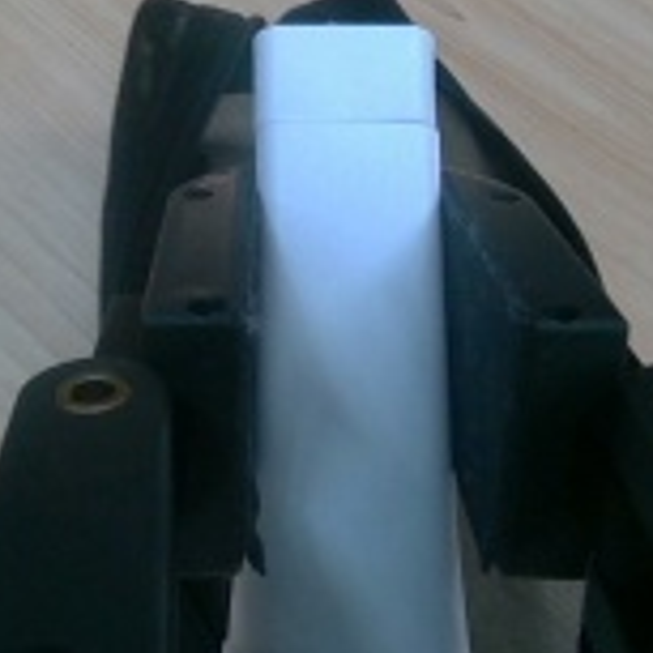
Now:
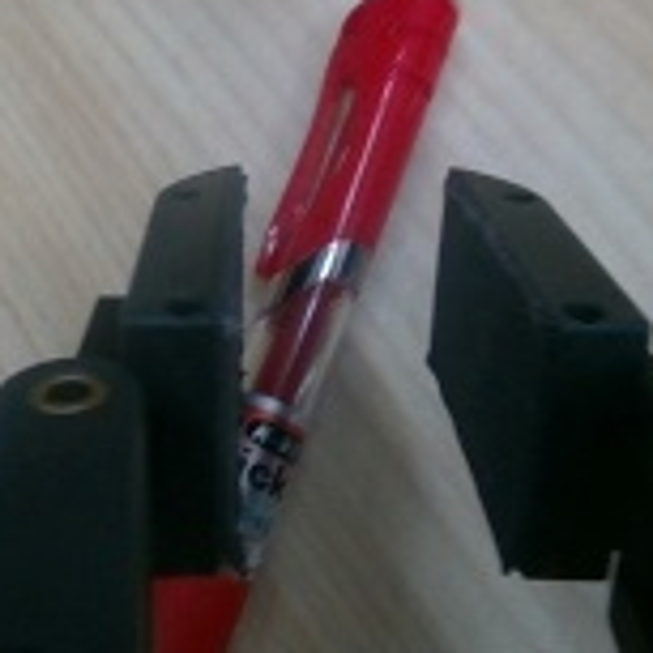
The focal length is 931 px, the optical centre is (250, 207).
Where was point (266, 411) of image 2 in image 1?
out of view
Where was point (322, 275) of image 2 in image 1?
out of view
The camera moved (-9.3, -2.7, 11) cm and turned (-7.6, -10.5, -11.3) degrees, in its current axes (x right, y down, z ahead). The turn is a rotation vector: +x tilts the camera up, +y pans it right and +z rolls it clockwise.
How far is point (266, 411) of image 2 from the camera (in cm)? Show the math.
Match in image 1: out of view, so can't triangulate
Estimated depth ≈ 11.4 cm
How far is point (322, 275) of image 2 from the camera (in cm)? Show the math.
Match in image 1: out of view, so can't triangulate
Estimated depth ≈ 12.0 cm
